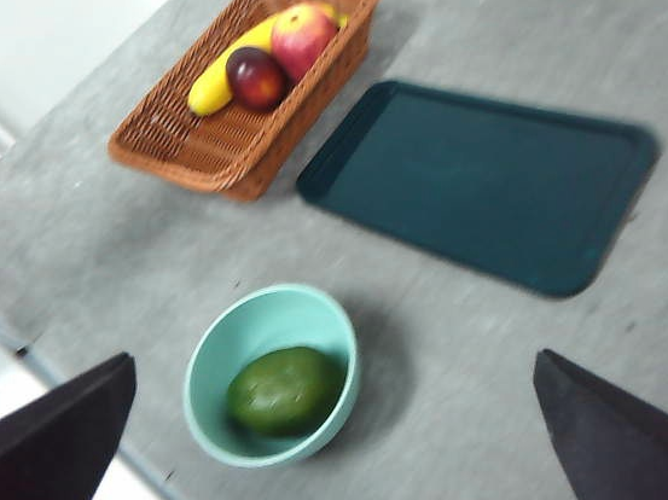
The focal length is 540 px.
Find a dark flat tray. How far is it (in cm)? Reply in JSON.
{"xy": [482, 180], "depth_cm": 44.3}
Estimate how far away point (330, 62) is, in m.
0.51
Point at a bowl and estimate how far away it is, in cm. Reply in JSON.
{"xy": [255, 325], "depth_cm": 40.1}
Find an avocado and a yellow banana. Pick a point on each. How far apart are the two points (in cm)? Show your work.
Avocado: pixel (285, 390), depth ~ 34.9 cm
Yellow banana: pixel (211, 91), depth ~ 58.4 cm
Difference in the image plane ~ 27.4 cm
Depth difference = 58.4 - 34.9 = 23.5 cm
Distance = sqrt(difference in the image plane**2 + depth difference**2) = sqrt(27.4**2 + 23.5**2) = 36.1 cm
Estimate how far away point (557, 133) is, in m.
0.44
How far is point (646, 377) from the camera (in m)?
0.33
